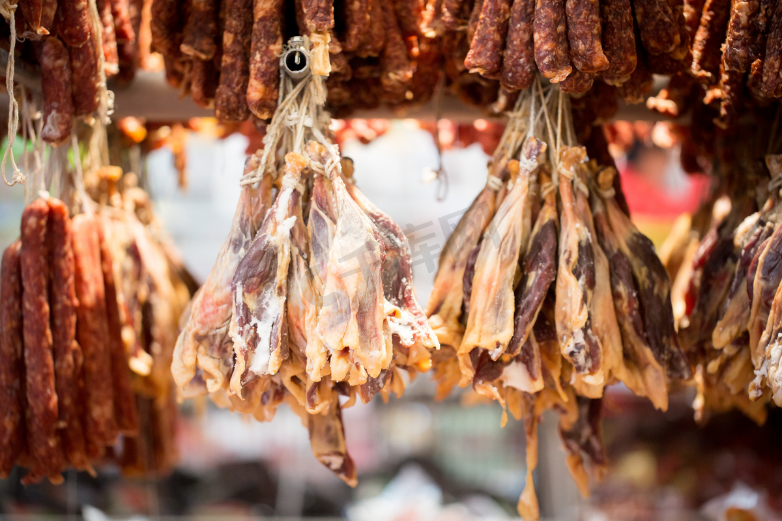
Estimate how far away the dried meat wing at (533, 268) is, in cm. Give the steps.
Edge pixels: (554, 183), (514, 356)
Physical size: about 11.1 cm
Size in the image = sqrt((554 - 514)^2 + (356 - 183)^2) = 178 px
Focal length: about 1630 px
Depth = focal length * physical size / size in the image = 1630 * 11.1 / 178 = 101.6 cm
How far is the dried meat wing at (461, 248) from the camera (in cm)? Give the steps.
Edge pixels: (492, 163), (442, 343)
Physical size: about 12.2 cm
Size in the image = sqrt((492 - 442)^2 + (343 - 163)^2) = 187 px
Depth = focal length * physical size / size in the image = 1630 * 12.2 / 187 = 106.3 cm
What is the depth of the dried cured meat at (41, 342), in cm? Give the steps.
Edge pixels: (36, 198), (45, 476)
Physical size: about 17.9 cm
Size in the image = sqrt((45 - 36)^2 + (476 - 198)^2) = 278 px
Depth = focal length * physical size / size in the image = 1630 * 17.9 / 278 = 105.0 cm
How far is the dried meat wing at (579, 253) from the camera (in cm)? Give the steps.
Edge pixels: (566, 146), (587, 390)
Physical size: about 15.3 cm
Size in the image = sqrt((587 - 566)^2 + (390 - 146)^2) = 245 px
Depth = focal length * physical size / size in the image = 1630 * 15.3 / 245 = 101.8 cm
